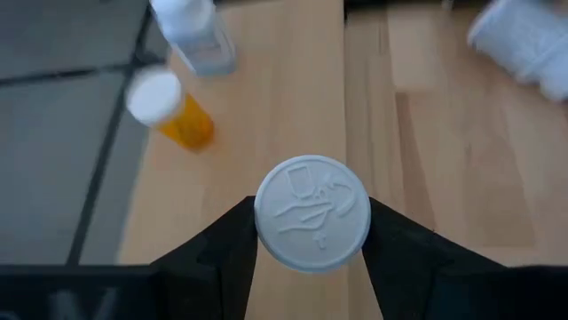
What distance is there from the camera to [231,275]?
0.220 feet

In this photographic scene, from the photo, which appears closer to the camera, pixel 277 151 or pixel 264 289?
pixel 264 289

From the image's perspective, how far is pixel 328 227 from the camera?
9.1 cm

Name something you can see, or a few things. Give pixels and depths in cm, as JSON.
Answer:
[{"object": "white cap", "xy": [312, 212], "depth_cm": 9.2}]

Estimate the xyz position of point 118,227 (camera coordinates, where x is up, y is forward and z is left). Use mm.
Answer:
(-296, 1310, 769)

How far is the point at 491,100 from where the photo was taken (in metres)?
0.27

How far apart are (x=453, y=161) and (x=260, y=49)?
0.21 m

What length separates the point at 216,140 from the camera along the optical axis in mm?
268

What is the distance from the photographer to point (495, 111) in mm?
262

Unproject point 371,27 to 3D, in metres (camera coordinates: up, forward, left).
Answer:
(0.156, 0.330, -0.099)

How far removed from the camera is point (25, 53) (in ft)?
6.61

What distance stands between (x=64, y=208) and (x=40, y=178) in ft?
0.94

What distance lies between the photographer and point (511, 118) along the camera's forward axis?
257mm

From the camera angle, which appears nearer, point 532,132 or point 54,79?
point 532,132

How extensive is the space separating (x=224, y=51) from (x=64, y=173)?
167.6cm

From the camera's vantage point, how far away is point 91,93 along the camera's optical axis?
169.1cm

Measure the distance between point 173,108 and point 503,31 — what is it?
28.0 centimetres

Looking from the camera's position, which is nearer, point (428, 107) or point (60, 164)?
point (428, 107)
